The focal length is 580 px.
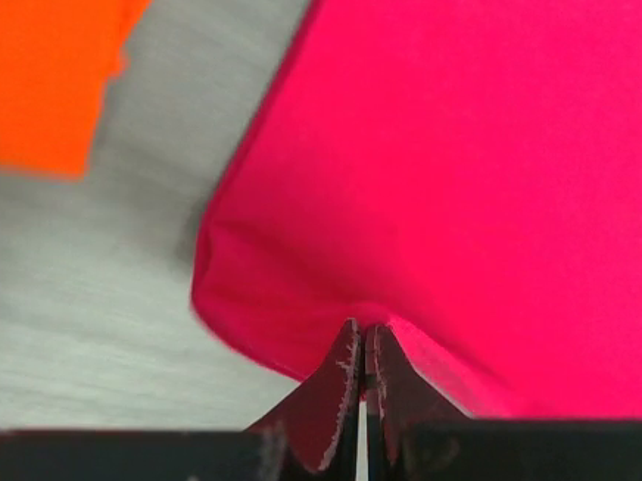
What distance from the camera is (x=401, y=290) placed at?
278 millimetres

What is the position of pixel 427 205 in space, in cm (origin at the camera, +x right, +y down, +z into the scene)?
(5.1, -1.7, 27.3)

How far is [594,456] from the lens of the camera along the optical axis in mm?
31

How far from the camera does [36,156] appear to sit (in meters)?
0.17

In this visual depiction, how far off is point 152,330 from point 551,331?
241 mm

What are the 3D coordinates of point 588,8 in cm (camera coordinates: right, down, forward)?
(13.8, -12.1, 28.9)

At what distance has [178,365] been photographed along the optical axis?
234 millimetres

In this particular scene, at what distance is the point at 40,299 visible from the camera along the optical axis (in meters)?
0.20

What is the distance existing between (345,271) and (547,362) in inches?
6.88

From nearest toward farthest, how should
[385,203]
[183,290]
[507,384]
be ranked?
[183,290]
[385,203]
[507,384]

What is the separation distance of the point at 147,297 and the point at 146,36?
0.301 feet

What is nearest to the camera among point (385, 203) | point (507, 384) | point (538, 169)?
point (385, 203)

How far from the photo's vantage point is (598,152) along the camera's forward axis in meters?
0.32

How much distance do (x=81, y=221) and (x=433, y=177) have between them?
15.1 cm

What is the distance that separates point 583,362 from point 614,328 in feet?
0.11

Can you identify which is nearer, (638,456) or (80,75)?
(638,456)

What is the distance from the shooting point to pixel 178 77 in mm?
206

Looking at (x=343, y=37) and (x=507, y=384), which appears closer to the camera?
(x=343, y=37)

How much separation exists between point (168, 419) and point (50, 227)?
9.1 cm

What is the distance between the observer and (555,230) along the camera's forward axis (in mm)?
324

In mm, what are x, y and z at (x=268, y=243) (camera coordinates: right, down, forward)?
(-21, 1, 238)

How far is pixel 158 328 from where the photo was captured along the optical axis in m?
0.23

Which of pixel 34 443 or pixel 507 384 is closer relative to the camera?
pixel 34 443
